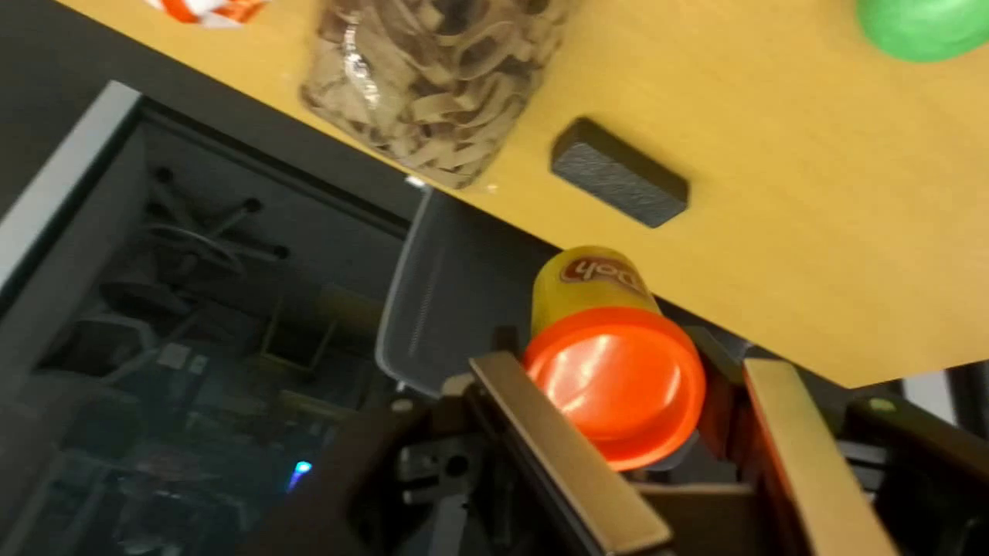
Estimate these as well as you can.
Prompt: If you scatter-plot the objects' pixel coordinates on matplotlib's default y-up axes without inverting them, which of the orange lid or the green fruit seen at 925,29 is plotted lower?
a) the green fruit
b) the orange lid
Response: a) the green fruit

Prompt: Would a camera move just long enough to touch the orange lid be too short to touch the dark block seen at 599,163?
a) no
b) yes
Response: b) yes

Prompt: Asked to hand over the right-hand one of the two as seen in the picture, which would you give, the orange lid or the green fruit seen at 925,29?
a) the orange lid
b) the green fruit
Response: b) the green fruit

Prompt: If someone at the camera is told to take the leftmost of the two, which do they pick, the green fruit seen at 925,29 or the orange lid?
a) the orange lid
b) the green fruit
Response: a) the orange lid

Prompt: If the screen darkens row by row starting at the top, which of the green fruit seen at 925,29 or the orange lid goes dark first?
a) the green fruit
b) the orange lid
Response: a) the green fruit

